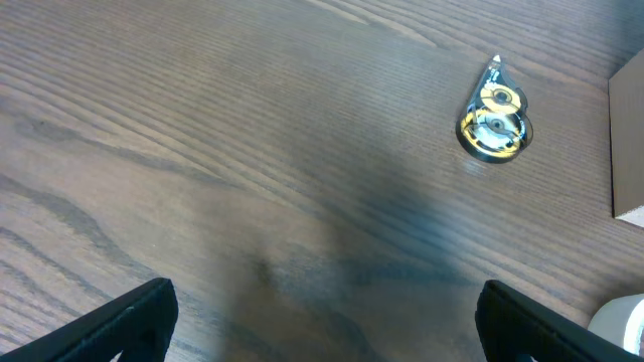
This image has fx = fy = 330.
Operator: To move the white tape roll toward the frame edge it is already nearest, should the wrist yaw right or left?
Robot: left
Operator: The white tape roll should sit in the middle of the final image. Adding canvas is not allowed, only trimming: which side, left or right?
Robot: left
